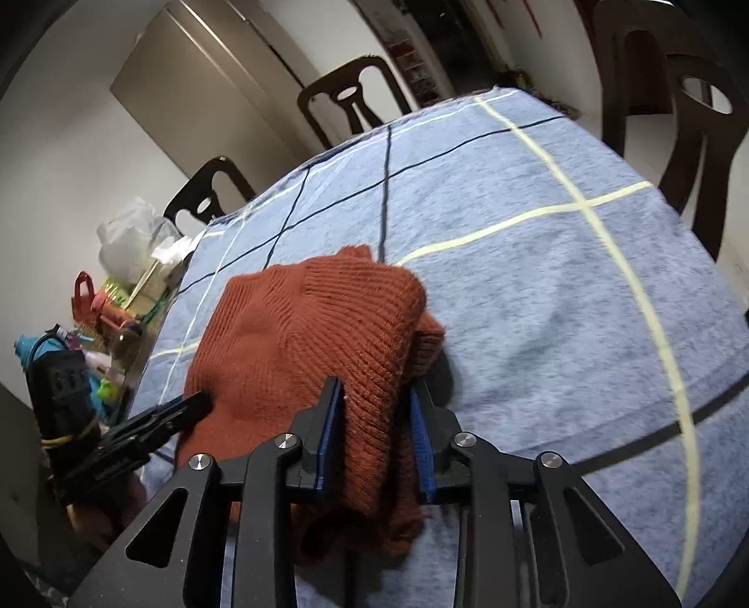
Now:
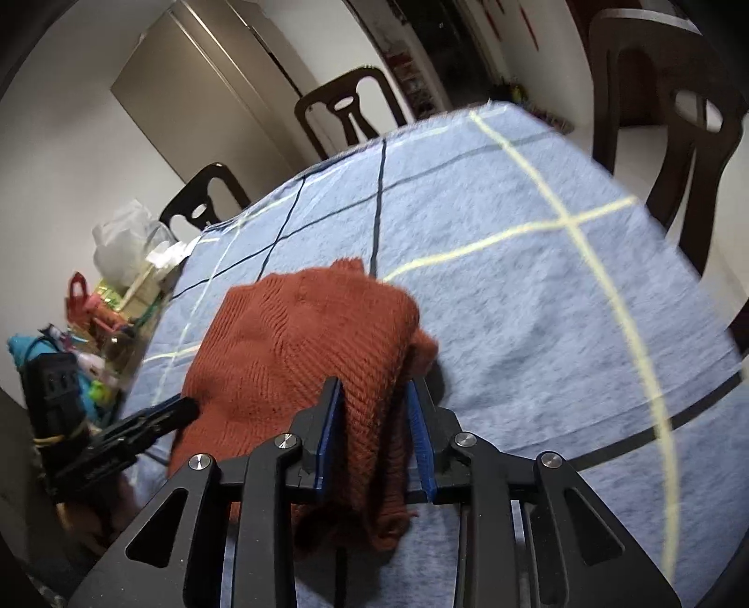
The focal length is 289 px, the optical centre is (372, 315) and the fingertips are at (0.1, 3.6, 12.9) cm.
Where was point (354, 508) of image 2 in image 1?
[362, 510]
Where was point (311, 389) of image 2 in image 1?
[320, 385]
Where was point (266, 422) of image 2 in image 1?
[272, 420]
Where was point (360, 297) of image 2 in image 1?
[366, 286]
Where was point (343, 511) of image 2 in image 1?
[354, 514]
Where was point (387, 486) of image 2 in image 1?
[400, 487]
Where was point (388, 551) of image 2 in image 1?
[400, 554]
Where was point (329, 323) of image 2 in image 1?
[334, 314]
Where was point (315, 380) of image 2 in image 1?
[324, 375]
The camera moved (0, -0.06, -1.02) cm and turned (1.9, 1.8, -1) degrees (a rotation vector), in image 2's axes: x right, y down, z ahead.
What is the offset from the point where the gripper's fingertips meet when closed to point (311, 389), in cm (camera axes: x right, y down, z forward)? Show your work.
Same point in image 1: (320, 385)
Lens distortion: small
Corrected for the turn = (320, 385) rotated by (-1.9, -1.8, 1) degrees = (309, 395)
Shift in y = 395 - 389 = 6 px, too small to triangulate
Depth: about 13.4 cm
Right of the camera: about -3.0 cm
Down from the camera: about 3.6 cm
Offset = (right, down, depth) - fingertips = (-3.0, 3.6, 13.4) - (0.1, 3.6, 12.9) = (-3.1, 0.0, 0.5) cm
Is that point where the fingertips would close? maybe
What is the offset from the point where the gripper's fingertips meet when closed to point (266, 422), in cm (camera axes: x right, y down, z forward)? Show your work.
Same point in image 1: (272, 420)
Lens distortion: too large to triangulate
Depth: about 14.6 cm
Right of the camera: about -5.9 cm
Down from the camera: about 6.0 cm
Offset = (right, down, depth) - fingertips = (-5.9, 6.0, 14.6) - (0.1, 3.6, 12.9) = (-6.0, 2.4, 1.7) cm
Is that point where the fingertips would close? no
